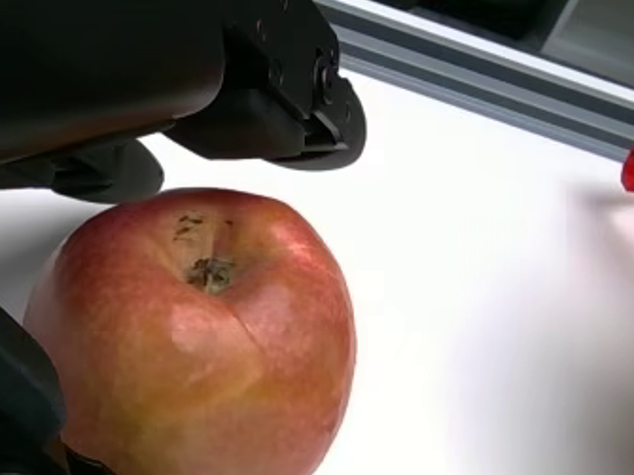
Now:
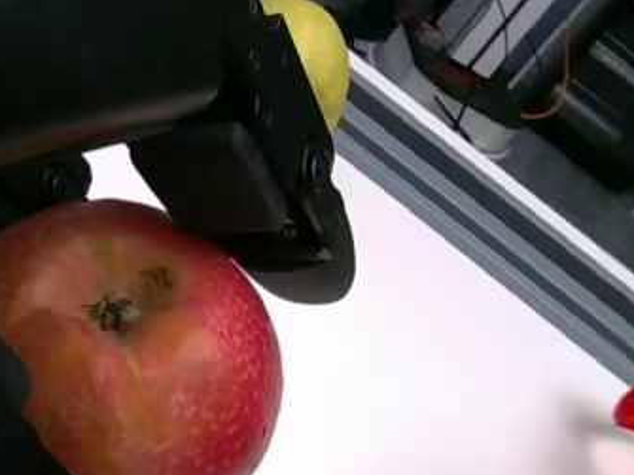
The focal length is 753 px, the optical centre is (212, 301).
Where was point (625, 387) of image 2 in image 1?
[620, 159]
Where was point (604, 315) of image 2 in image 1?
[577, 113]
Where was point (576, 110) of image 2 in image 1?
out of view
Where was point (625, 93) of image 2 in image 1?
out of view
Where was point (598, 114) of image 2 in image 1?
out of view
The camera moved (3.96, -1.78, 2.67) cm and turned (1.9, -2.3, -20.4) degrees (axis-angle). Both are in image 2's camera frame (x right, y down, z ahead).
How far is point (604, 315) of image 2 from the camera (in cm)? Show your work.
Same point in image 1: (577, 113)
Lens distortion: small
Without the rotation = (577, 113) rotated by (-1.9, 2.3, 20.4) degrees = (652, 281)
Disparity in x = 652 − 604 = 48 px
Pixels from centre = 652 − 212 = 440 px
Depth = (focal length × move right − pixels from centre × move ahead) / disparity = (753 × 3.96 − 440 × 2.67) / 48 = (2981.88 − 1174.8) / 48 = 1807.08 / 48 = 37.6 cm
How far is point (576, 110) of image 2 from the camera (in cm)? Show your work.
Same point in image 1: out of view, so can't triangulate
Depth ≈ 310.8 cm
